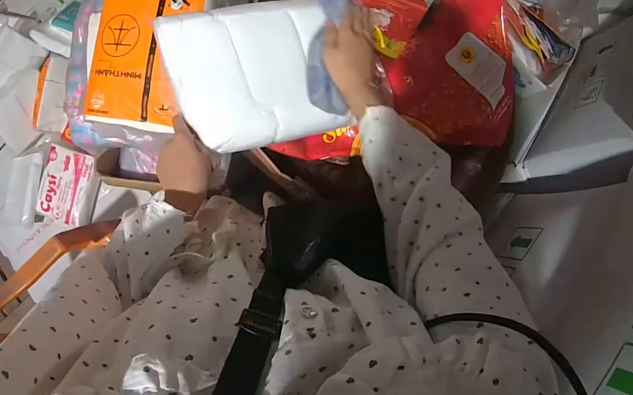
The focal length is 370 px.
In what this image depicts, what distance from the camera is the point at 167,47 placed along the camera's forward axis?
16.47 inches

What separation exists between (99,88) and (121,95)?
0.05m

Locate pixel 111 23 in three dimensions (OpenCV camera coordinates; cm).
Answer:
(-36.8, -31.8, 53.9)

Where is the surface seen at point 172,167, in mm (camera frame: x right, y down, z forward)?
(-174, -35, 417)

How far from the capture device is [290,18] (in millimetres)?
479

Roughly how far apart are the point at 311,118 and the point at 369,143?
4.26 inches

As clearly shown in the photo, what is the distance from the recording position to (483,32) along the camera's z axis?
1.753ft

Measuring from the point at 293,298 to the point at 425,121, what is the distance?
40.1 cm

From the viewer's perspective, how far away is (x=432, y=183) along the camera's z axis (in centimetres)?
37.7

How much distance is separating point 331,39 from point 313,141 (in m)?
0.17

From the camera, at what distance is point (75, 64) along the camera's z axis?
682mm

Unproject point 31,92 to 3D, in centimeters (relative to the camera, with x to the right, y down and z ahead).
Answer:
(-105.0, -37.2, 101.5)

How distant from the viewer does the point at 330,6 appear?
0.48m

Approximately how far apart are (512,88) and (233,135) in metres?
0.49

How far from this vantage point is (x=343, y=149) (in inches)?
23.22

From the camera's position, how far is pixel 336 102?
19.32 inches

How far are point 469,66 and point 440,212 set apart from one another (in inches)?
13.12

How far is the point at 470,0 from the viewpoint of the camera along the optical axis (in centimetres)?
51.5
